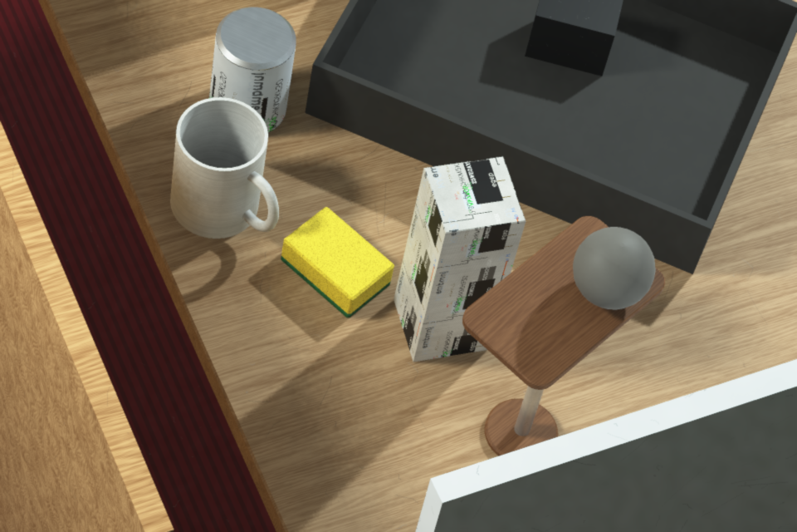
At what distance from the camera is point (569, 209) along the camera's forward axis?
2.347m

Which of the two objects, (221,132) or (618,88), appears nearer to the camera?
(221,132)

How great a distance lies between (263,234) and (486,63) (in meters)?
0.307

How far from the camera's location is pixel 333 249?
227.1 centimetres

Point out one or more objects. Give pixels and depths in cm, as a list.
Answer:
- mug [221,189]: 223.8 cm
- box [456,253]: 211.6 cm

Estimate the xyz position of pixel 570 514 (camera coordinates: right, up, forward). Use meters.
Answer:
(0.125, -0.180, 1.811)

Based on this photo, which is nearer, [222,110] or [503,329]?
[503,329]

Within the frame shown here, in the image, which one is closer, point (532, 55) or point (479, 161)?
point (479, 161)

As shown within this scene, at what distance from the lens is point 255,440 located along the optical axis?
218.7 cm

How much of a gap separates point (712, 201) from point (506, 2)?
0.299 metres

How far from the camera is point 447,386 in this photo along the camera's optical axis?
224.3 centimetres

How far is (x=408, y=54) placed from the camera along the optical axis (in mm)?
2448

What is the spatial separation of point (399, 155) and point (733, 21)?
380mm

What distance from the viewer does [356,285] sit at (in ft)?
7.389

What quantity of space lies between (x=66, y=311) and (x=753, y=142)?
0.841m

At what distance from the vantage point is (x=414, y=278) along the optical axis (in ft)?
7.230

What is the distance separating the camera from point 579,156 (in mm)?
2405

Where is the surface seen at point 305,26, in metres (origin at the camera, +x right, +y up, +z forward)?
(-0.092, 0.235, 2.455)
